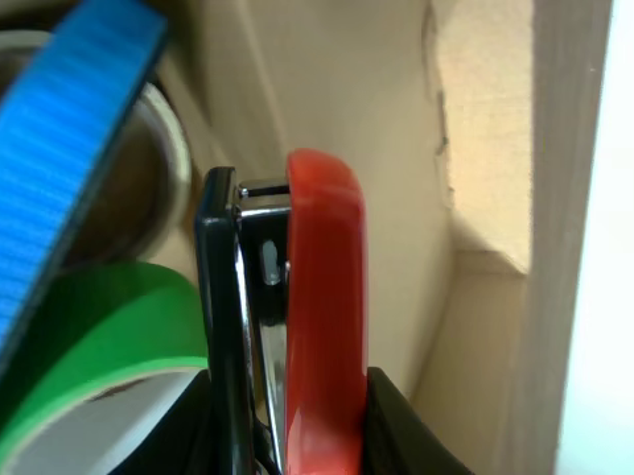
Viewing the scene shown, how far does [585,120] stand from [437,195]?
22.8 centimetres

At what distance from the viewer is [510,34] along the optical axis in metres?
0.184

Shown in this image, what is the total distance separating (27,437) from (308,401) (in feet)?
0.322

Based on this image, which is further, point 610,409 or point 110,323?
point 610,409

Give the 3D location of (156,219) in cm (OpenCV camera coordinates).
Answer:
(-6.8, -0.8, 17.9)

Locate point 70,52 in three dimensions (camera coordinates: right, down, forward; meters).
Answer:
(-0.054, -0.041, 0.091)

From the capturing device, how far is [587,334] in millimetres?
470

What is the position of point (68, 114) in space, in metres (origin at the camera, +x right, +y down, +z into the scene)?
(-0.055, -0.027, 0.092)

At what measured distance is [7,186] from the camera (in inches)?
3.54

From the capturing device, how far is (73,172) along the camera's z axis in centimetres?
9.5

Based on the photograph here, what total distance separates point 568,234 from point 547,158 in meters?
0.095

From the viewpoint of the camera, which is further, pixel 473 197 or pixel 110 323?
pixel 473 197

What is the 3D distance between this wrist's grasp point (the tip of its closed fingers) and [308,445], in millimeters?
24

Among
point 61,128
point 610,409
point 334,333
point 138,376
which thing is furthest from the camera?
point 610,409

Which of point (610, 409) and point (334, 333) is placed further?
point (610, 409)

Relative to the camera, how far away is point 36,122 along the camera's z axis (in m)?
0.090

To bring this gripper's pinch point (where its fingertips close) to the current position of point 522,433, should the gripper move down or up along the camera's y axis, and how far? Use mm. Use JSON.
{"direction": "down", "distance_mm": 187}

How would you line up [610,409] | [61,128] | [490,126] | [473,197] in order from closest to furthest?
[61,128] < [490,126] < [473,197] < [610,409]

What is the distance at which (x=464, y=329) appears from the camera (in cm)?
22.2

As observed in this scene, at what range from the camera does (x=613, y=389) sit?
47.2 cm

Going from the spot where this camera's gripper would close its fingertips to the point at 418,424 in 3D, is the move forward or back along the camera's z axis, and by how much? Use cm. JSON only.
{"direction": "back", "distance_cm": 2.6}

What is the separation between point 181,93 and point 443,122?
0.126 metres

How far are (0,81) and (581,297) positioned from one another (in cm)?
50.9

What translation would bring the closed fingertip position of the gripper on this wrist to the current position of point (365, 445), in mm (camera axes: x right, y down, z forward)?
(14, 4, -16)

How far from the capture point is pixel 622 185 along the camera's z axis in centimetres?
38.0

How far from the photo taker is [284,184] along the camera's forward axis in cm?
7.4

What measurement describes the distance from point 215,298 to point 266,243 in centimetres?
1.2
